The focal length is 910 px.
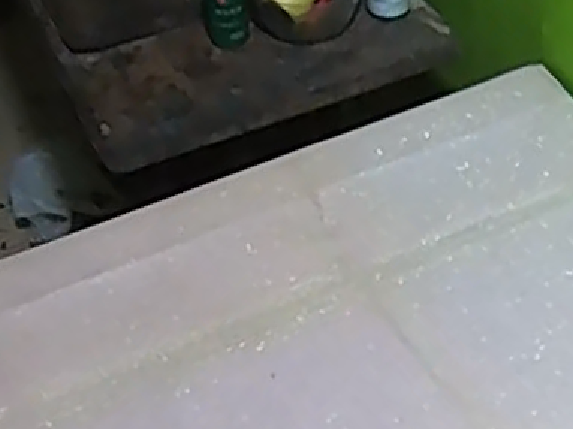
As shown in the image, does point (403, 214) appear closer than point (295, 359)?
No

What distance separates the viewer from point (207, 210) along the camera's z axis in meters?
0.792

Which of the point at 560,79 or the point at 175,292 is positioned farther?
the point at 560,79

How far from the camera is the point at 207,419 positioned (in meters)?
0.659

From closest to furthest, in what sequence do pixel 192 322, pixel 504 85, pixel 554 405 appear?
1. pixel 554 405
2. pixel 192 322
3. pixel 504 85

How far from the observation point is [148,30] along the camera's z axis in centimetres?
100.6

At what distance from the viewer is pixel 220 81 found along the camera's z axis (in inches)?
36.84

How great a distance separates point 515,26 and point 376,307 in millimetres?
389

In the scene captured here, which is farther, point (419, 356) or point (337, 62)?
point (337, 62)

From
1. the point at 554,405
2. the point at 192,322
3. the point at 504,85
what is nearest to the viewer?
the point at 554,405

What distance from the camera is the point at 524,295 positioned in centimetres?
70.8

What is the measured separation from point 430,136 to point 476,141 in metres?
0.043

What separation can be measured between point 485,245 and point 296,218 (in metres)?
0.161

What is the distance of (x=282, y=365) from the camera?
689 millimetres

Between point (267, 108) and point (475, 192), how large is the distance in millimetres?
240

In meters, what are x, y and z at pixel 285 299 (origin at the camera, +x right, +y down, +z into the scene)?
(-0.001, 0.068, 0.726)

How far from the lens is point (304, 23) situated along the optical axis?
956 mm

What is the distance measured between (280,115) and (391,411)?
36.9cm

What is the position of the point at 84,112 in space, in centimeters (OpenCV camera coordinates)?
(-19.7, -9.9, 91.1)

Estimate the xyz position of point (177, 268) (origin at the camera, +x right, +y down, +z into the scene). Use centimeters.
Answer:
(-8.8, 4.4, 74.9)

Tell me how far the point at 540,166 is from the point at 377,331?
23.2 cm

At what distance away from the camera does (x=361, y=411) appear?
65.4cm

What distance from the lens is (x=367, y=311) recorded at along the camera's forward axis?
2.360 feet
